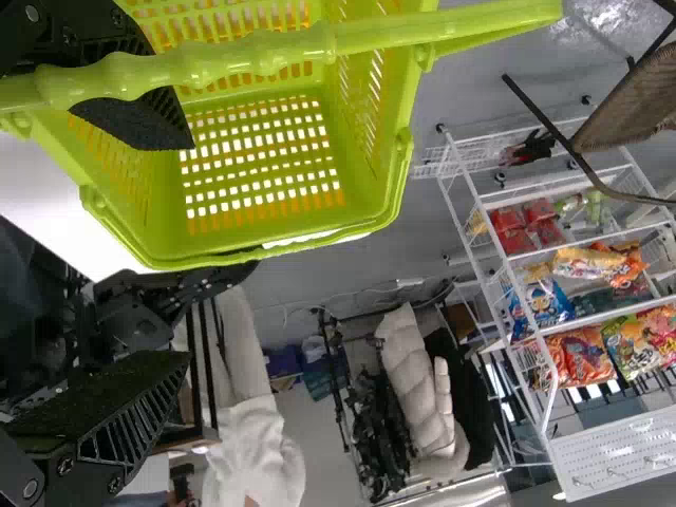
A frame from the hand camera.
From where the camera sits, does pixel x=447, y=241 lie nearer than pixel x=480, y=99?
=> no
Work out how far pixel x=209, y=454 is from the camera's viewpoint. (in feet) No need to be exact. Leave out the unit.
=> 7
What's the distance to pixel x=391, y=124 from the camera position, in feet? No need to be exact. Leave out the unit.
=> 1
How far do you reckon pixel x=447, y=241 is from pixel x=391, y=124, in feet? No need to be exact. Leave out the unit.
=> 9
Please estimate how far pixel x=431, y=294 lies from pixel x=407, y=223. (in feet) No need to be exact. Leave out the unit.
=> 5
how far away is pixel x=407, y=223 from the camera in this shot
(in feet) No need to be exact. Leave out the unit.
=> 8
